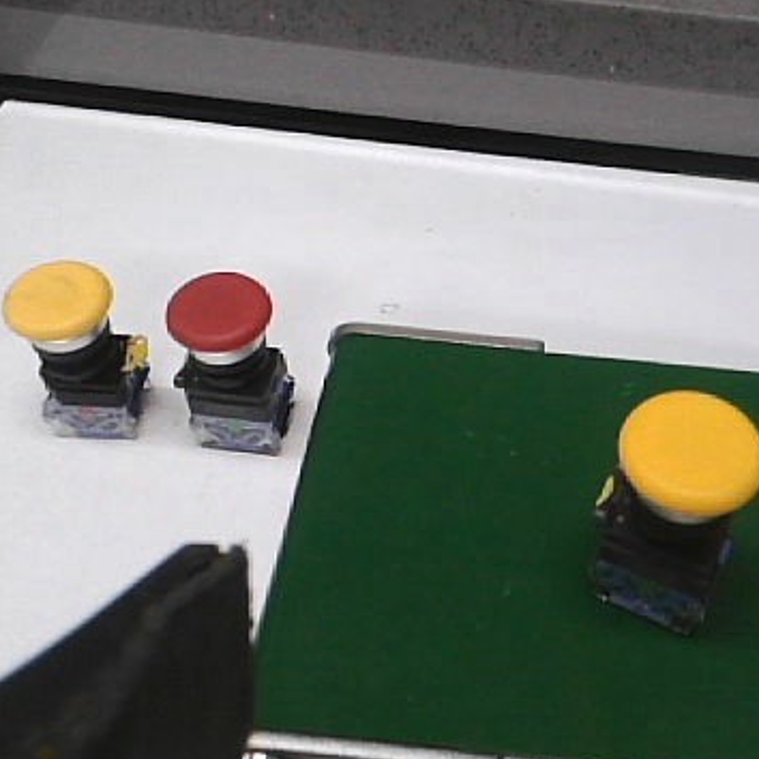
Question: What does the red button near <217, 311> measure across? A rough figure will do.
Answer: ~0.04 m

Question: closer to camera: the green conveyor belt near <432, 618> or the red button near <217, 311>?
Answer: the green conveyor belt

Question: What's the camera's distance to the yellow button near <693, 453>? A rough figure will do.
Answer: ~0.27 m

